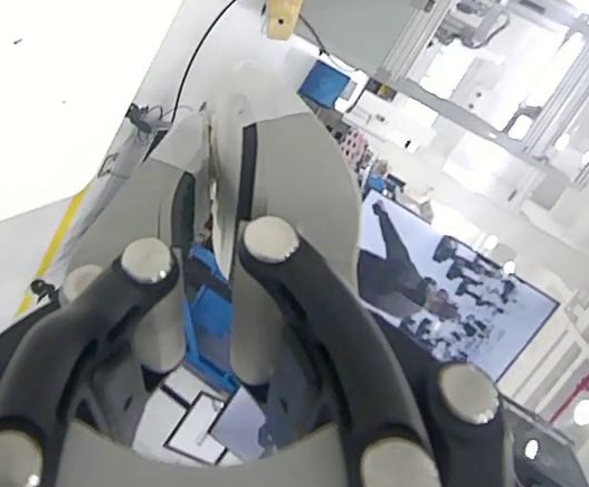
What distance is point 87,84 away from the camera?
0.479m

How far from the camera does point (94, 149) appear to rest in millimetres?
579

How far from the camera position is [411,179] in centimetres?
527.4

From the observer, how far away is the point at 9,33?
0.334 meters

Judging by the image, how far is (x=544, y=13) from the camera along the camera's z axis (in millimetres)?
3250

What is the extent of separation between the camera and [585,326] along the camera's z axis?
5123 mm

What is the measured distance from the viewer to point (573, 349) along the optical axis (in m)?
5.225

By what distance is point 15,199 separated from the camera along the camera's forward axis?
19.33 inches

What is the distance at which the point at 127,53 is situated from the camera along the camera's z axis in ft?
1.665
